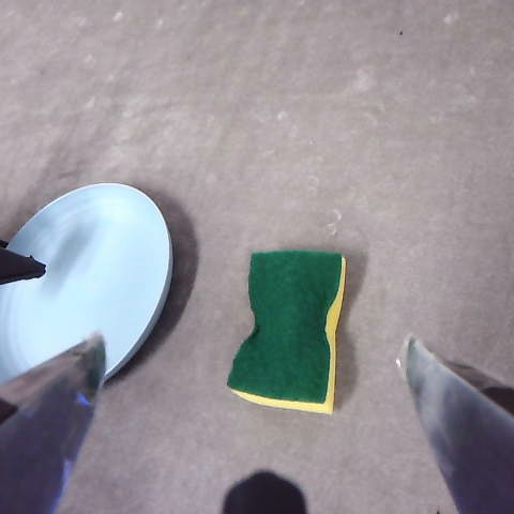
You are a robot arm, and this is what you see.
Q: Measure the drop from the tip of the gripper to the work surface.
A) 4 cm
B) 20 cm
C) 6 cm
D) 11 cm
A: B
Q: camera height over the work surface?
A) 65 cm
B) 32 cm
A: B
